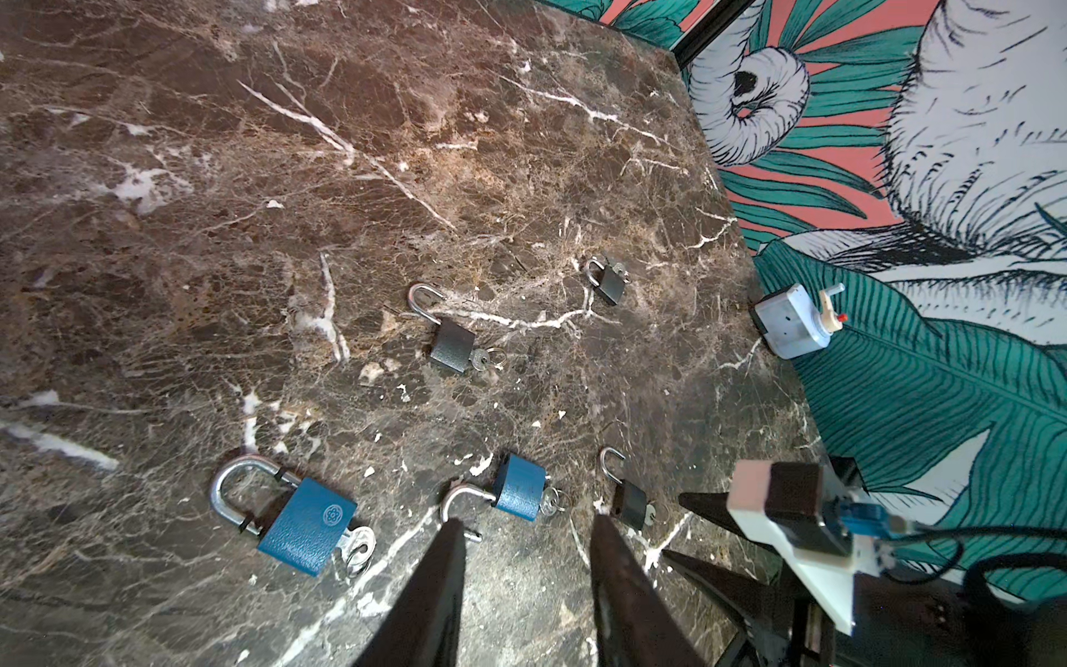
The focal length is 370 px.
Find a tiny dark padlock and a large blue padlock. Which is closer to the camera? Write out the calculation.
Tiny dark padlock: pixel (631, 508), depth ~ 32.9 cm
Large blue padlock: pixel (309, 531), depth ~ 20.4 cm
Depths: 20.4 < 32.9
Closer to the camera: large blue padlock
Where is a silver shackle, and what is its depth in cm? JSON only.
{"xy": [257, 462], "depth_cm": 20.5}
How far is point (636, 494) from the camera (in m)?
0.34
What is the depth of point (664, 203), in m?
0.51
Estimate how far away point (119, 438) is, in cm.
18.4
